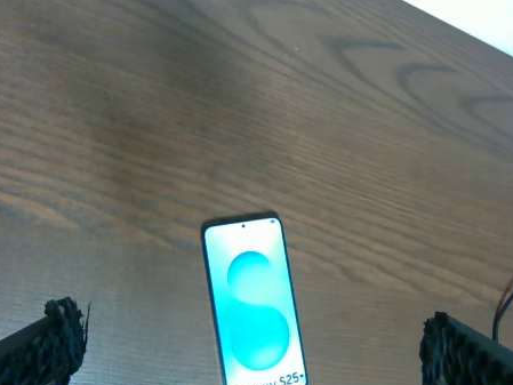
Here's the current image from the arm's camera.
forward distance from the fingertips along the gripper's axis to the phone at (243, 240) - 209 mm
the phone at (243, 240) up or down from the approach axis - down
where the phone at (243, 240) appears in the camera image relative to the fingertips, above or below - above
